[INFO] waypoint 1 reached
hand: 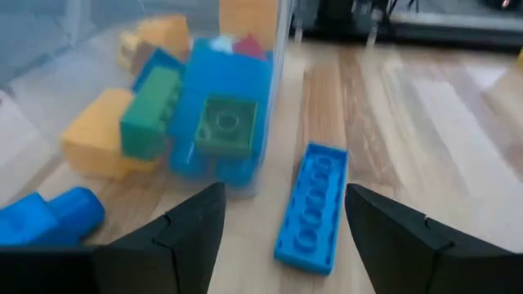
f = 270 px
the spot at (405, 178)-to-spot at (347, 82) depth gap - 0.11 metres.
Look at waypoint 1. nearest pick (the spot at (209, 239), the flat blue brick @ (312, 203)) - The spot at (209, 239).
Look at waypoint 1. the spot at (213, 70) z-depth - 0.20 metres.
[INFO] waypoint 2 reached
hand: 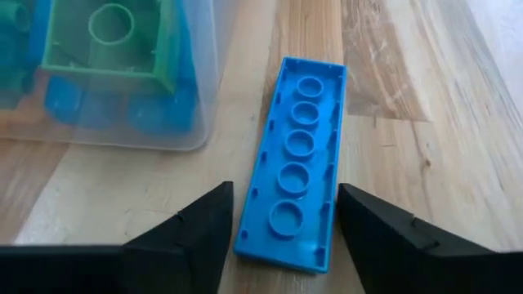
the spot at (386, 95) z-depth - 0.13 metres.
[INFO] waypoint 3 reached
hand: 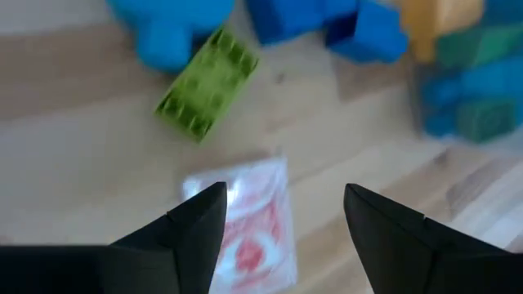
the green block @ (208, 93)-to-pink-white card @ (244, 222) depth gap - 0.04 metres.
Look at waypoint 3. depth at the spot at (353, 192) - 0.10 metres.
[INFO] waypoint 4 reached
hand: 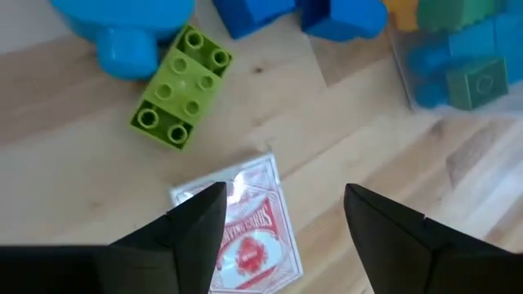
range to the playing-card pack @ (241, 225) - 0.18 metres.
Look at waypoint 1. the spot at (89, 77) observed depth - 0.31 metres.
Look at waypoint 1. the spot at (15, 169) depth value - 0.20 metres.
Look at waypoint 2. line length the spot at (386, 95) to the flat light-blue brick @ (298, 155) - 0.06 metres.
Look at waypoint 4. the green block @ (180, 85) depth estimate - 0.14 metres.
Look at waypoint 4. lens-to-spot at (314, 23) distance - 0.18 metres.
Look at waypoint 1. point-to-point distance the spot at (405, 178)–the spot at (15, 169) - 0.30 metres.
